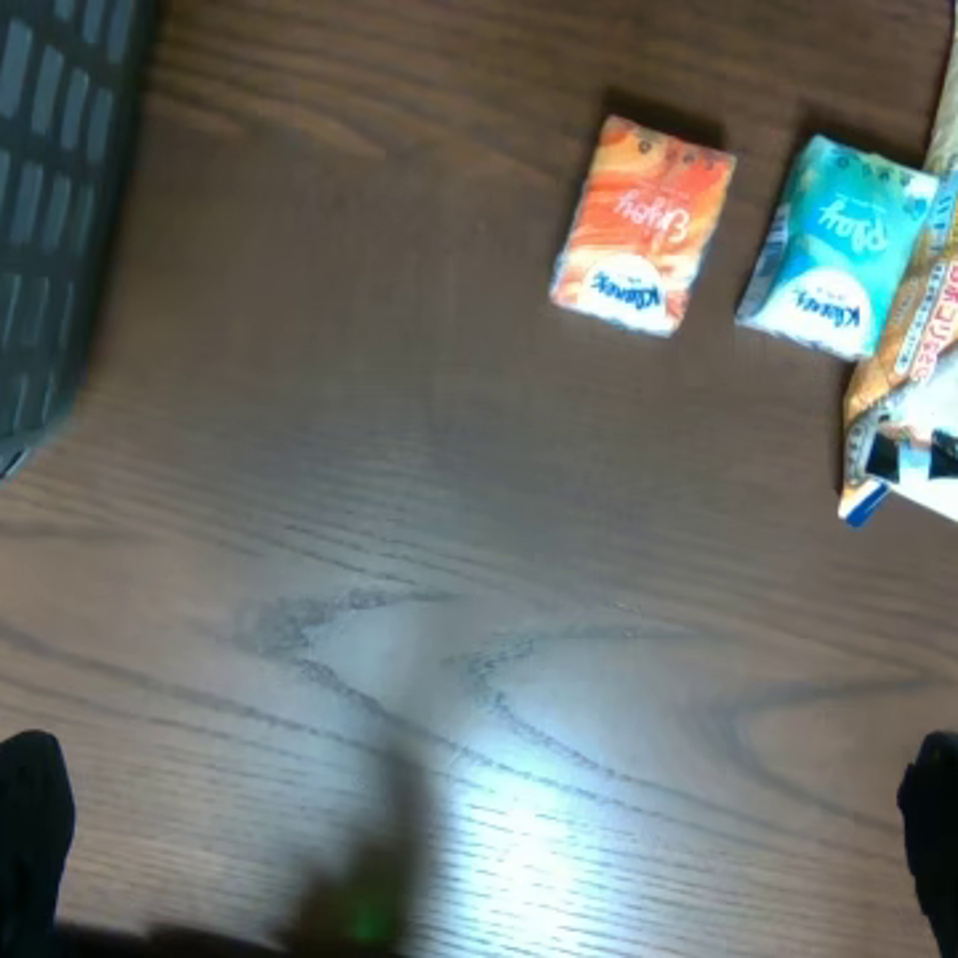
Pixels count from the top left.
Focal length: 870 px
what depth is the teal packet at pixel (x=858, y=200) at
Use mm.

Roughly 325 mm from the viewpoint.

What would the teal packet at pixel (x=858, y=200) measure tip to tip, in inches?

Roughly 2.9 in at its longest.

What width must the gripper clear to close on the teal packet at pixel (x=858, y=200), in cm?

Somewhere near 5.1 cm.

